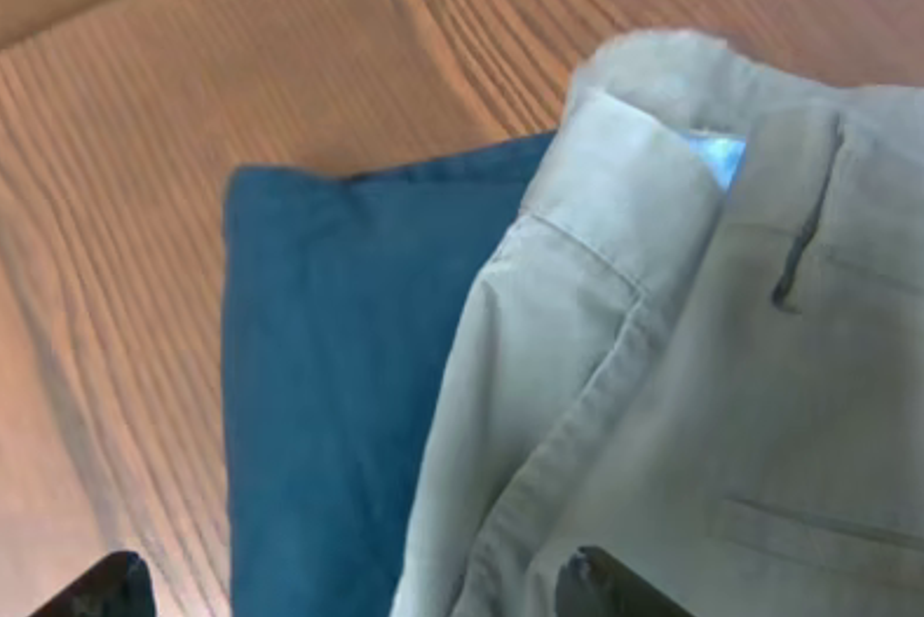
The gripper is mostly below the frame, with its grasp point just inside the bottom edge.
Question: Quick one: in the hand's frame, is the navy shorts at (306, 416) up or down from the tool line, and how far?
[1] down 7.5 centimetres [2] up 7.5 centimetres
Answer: [1] down 7.5 centimetres

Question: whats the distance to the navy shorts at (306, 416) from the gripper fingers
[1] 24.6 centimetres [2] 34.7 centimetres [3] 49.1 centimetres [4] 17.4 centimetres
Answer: [4] 17.4 centimetres

